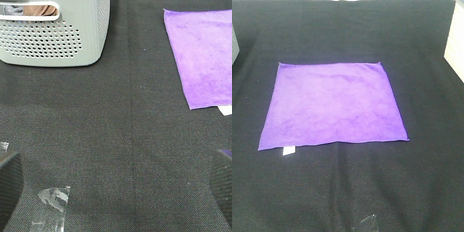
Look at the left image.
Operator: the tag @ (228, 110) less than 70 cm from the end effector fingertips
(Y/N)
Robot: Y
